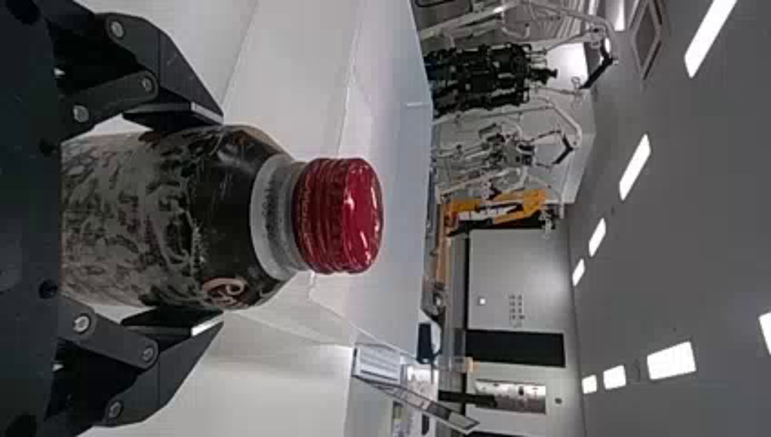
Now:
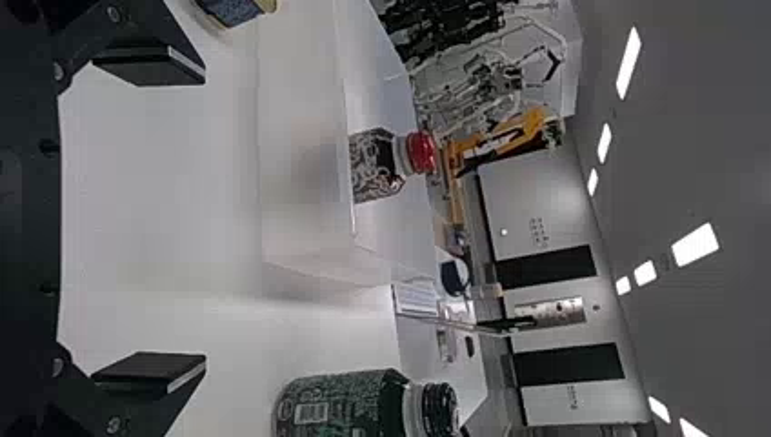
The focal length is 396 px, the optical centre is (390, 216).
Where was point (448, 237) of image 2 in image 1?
[426, 294]
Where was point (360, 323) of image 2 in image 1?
[300, 395]
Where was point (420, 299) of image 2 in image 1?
[384, 361]
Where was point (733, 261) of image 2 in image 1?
[707, 386]
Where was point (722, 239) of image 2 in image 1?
[699, 362]
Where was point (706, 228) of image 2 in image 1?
[685, 347]
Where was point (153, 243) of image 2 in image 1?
out of view
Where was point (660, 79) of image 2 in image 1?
[664, 189]
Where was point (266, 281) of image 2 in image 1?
hidden
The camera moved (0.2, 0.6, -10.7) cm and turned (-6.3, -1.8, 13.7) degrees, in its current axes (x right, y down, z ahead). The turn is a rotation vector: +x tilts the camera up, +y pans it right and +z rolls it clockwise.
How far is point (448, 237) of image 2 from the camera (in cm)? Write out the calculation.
Same point in image 1: (426, 294)
Lens distortion: small
Corrected for the turn = (426, 294) rotated by (6.3, 1.8, -13.7) degrees = (450, 238)
Shift in x = 450 - 448 = 2 px, too small to triangulate
Estimated depth ≈ 458.4 cm
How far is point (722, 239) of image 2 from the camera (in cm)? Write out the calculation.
Same point in image 1: (699, 362)
Lens distortion: small
Corrected for the turn = (699, 362) rotated by (6.3, 1.8, -13.7) degrees = (733, 240)
Shift in x = 733 - 722 = 11 px
Pixels from centre = 733 - 390 = 343 px
Depth = (focal length × move right - pixels from centre × move ahead) / shift = (396 × 0.2 - 343 × (-10.7)) / 11 = (79.2 - (-3670.1)) / 11 = 3749.3 / 11 = 340.8 cm
